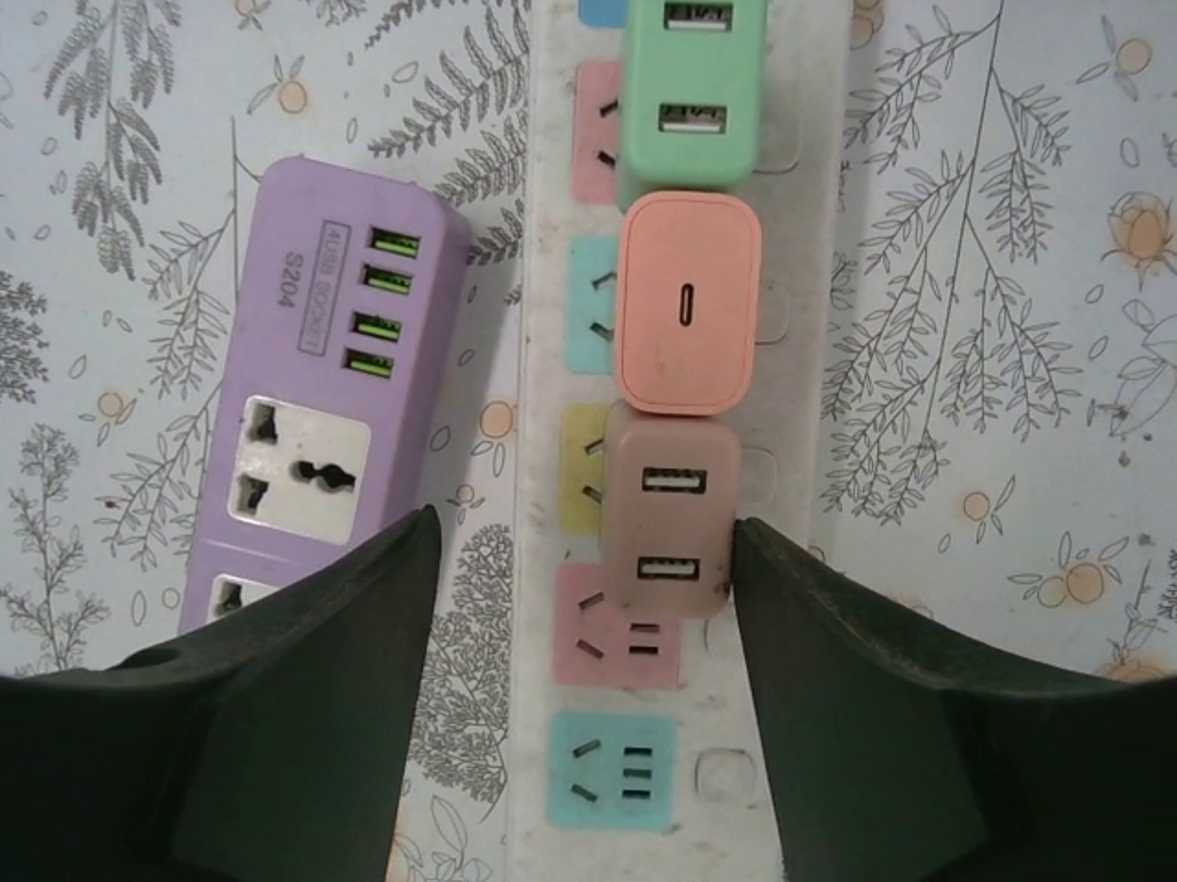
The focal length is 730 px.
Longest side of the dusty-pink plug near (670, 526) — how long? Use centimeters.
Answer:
4.0 centimeters
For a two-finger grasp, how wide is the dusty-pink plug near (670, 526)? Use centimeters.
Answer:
2.6 centimeters
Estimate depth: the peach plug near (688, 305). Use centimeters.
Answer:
14.1 centimeters
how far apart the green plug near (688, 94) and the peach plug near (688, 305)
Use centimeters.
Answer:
3.8 centimeters
